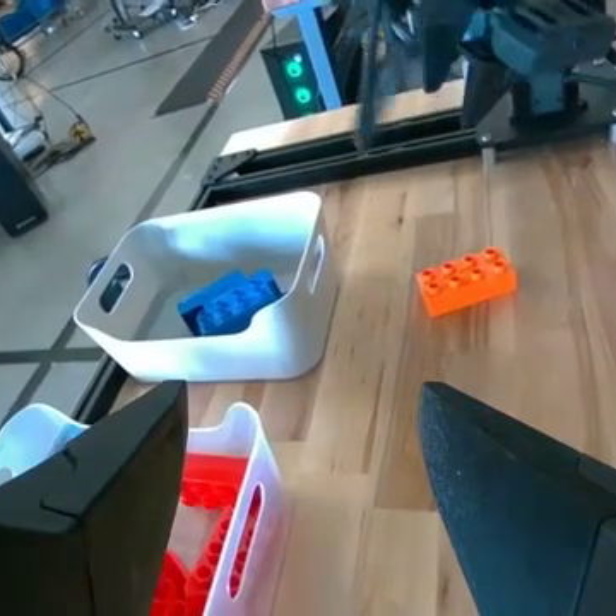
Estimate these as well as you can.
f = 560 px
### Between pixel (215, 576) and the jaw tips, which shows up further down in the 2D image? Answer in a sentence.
In the 2D image, pixel (215, 576) appears further down.

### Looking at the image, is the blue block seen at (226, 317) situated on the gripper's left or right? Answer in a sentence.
Relative to the gripper, the blue block seen at (226, 317) is on the left.

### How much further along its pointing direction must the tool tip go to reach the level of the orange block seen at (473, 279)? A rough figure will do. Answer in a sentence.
Along the gripper's pointing direction, the orange block seen at (473, 279) lies ahead of the fingertips by 283 millimeters.

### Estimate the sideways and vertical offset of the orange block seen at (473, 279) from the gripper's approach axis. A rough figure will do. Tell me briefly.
It's 139 millimeters right and 57 millimeters down.

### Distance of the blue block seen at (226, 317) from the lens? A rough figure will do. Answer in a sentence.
The image puts the blue block seen at (226, 317) at a depth of 437 millimeters.

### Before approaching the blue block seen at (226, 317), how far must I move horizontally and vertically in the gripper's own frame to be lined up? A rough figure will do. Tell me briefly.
You'd move 39 millimeters left and 97 millimeters down.

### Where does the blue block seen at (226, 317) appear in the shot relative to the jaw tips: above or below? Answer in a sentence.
The blue block seen at (226, 317) appears above the jaw tips in the shot.

